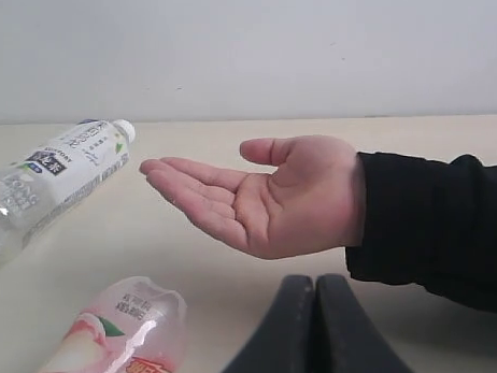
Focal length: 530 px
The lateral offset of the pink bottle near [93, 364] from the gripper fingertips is 0.11 m left.
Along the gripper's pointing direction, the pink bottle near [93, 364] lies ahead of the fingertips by 0.11 m.
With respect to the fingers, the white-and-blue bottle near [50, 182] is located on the left.
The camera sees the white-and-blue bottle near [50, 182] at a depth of 0.46 m.
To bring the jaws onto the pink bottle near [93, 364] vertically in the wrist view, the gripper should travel 0.11 m down.
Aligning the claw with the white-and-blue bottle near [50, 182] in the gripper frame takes 0.22 m left and 0.10 m down.
